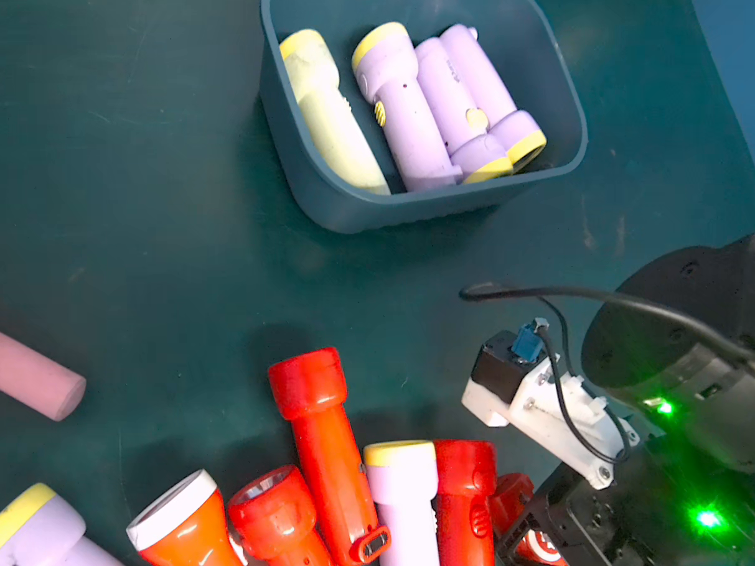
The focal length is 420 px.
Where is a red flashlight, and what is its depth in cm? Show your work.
Pixel: (307, 379)
Opposite edges: (302, 468), (358, 452)
Span in the image = sqrt((358 - 302)^2 + (468 - 452)^2) = 58 px
Physical span ≈ 3.4 cm
Distance = focal length * physical span / span in the image = 420 * 3.4 / 58 = 24.6 cm
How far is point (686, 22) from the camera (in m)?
0.532
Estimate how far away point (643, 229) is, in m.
0.428
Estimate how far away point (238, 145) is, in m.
0.299
